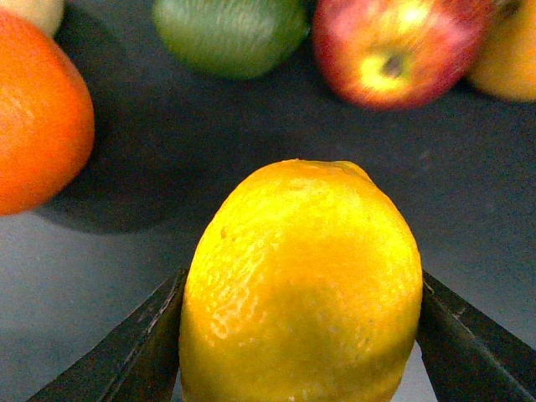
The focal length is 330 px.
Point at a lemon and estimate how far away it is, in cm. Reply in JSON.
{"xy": [302, 284], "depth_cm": 7.0}
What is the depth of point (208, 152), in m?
0.193
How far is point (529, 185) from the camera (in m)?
0.187
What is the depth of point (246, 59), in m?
0.167
